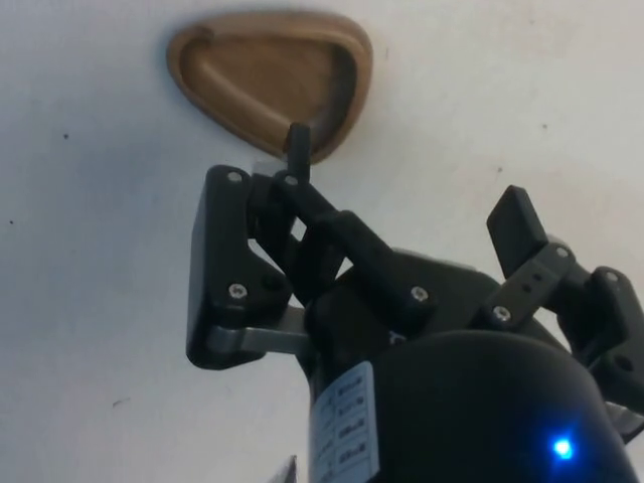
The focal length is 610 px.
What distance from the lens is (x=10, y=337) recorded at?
40.5 centimetres

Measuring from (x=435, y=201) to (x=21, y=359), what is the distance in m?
0.295

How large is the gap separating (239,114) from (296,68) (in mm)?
37

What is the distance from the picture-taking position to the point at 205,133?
0.329 metres

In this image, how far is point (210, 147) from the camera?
13.16 inches

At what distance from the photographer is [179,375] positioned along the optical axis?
17.58 inches

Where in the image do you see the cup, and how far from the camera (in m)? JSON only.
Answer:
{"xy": [273, 77], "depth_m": 0.311}

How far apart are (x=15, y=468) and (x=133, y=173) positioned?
0.297 m

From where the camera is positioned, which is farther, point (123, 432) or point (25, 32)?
point (123, 432)

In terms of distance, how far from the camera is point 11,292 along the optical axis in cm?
38.2

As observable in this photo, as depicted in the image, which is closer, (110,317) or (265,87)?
(265,87)

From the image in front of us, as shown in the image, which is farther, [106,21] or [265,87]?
[265,87]

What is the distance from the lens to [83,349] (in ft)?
1.373

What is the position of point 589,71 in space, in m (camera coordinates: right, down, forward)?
(0.141, -0.097, 0.330)

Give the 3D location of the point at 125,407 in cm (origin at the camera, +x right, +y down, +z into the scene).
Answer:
(-14.8, 11.5, 46.0)

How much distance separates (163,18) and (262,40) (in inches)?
1.84

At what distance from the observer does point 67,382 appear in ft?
1.435

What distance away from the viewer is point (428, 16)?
0.303 metres
